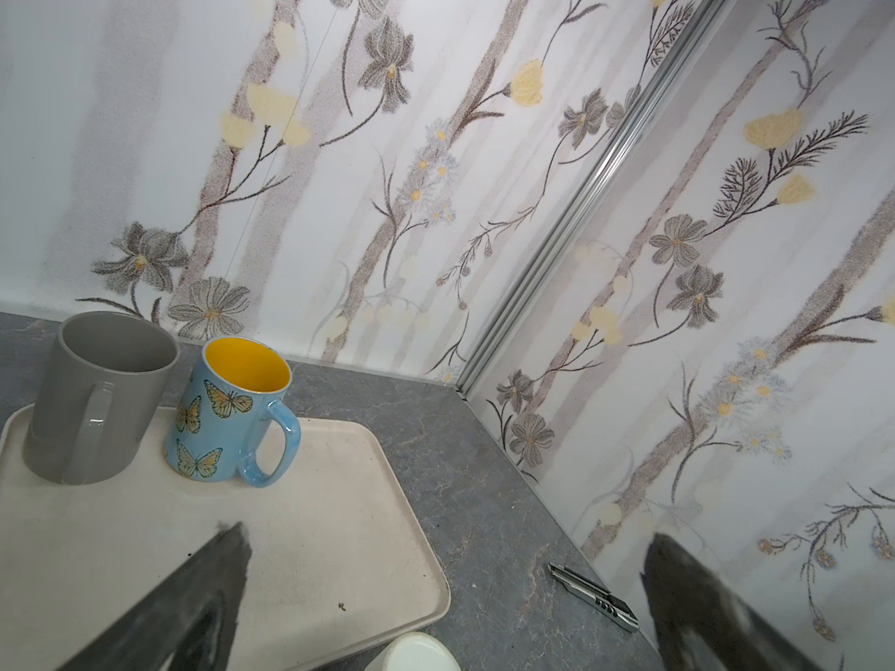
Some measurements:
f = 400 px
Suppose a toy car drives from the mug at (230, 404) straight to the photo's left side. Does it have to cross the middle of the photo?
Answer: No.
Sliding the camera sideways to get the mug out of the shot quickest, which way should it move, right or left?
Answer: Right.
